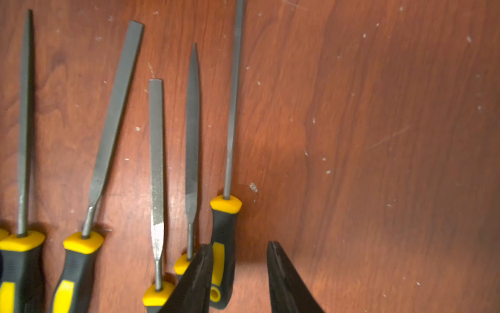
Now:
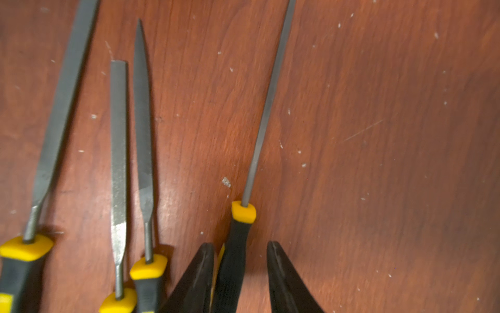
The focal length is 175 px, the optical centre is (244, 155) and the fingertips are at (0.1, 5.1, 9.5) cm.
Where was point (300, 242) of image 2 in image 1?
[324, 246]
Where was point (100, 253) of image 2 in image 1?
[142, 249]
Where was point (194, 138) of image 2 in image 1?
[224, 146]
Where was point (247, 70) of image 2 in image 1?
[274, 82]
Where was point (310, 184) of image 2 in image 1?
[335, 190]
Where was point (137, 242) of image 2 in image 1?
[173, 241]
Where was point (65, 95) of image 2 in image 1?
[115, 111]
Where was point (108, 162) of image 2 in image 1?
[149, 169]
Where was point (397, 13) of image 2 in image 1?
[426, 20]
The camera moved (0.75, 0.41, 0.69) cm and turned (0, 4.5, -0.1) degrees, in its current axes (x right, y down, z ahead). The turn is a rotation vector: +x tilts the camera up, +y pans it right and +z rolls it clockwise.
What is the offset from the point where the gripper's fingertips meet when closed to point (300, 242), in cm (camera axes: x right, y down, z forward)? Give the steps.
In image 1: (324, 246)
Lens distortion: small
With the camera's turn undone = (324, 246) rotated by (0, -4.5, 0.1) degrees = (308, 243)
Disparity in x = 308 - 300 = 8 px, too small to triangulate
Depth ≈ 11.1 cm
Right of the camera ≈ 3.5 cm
Down from the camera ≈ 5.2 cm
From the fingertips = (right, down, depth) - fingertips = (3.5, 5.2, 11.1) - (0.1, 5.1, 9.5) = (3.4, 0.1, 1.6) cm
If I closed now, would that point be between the fingertips? maybe
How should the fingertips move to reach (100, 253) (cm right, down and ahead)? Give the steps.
In image 1: (142, 249)
Lens distortion: small
With the camera's turn undone = (142, 249) rotated by (0, -4.5, 0.1) degrees = (122, 254)
Disparity in x = 122 - 100 = 22 px
Pixels from centre = 122 - 244 = -122 px
Depth = (focal length * move right - pixels from centre * move ahead) / disparity = (175 * 0.75 - (-122) * 0.69) / 22 = (131.25 - (-84.18)) / 22 = 215.43 / 22 = 9.8 cm
Right of the camera ≈ -8.0 cm
Down from the camera ≈ 5.1 cm
From the fingertips = (right, down, depth) - fingertips = (-8.0, 5.1, 9.8) - (0.1, 5.1, 9.5) = (-8.1, 0.0, 0.3) cm
If I closed now, would that point be between the fingertips? no
